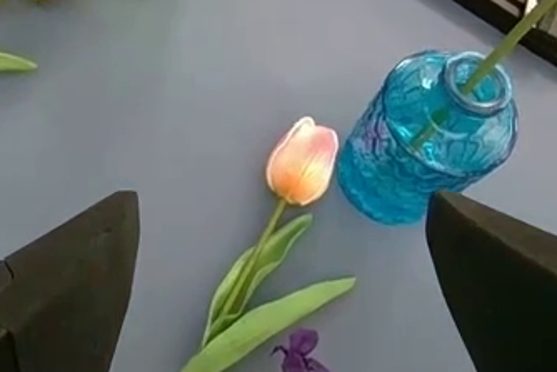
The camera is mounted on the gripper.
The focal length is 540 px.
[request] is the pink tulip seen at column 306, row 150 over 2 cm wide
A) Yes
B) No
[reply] A)
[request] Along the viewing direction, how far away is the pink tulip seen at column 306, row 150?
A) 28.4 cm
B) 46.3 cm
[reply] A)
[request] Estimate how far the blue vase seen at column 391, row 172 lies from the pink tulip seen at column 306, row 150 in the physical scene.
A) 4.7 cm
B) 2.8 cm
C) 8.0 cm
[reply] A)
